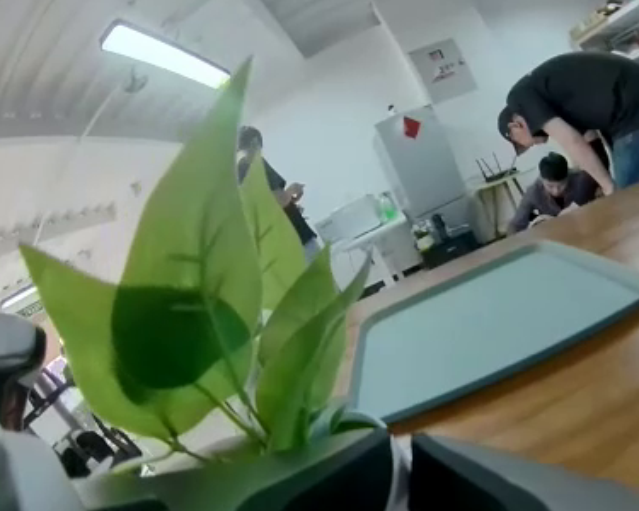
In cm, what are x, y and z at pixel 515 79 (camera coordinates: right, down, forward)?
(175.3, -187.1, 187.2)

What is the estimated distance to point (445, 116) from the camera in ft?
7.050

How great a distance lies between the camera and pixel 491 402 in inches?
5.81

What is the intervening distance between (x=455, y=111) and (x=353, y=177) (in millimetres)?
1200

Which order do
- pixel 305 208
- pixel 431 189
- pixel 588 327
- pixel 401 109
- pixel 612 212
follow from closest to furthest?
pixel 588 327
pixel 612 212
pixel 431 189
pixel 401 109
pixel 305 208

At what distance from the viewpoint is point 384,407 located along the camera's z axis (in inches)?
8.51

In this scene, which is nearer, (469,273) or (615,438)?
(615,438)

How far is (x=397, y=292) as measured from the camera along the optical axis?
48.7 centimetres

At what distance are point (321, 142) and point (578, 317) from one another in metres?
2.843

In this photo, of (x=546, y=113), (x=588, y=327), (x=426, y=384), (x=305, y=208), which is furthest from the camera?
(x=305, y=208)

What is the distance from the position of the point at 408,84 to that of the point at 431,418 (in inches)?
115.80

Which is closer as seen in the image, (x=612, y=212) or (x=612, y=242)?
(x=612, y=242)

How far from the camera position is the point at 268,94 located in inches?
110.03

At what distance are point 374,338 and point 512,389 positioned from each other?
22.7 cm

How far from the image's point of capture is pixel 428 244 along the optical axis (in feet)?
5.706

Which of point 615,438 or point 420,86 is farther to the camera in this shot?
point 420,86

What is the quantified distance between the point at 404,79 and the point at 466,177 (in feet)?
3.912

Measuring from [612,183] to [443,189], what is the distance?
4.675 ft

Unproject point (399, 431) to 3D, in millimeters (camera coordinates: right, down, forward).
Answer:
(60, 148, 178)

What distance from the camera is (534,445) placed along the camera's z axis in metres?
0.096

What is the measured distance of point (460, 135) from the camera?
2136 mm

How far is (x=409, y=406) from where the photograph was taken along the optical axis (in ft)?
0.607

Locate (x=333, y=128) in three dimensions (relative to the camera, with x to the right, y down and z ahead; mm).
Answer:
(92, -1314, 2640)
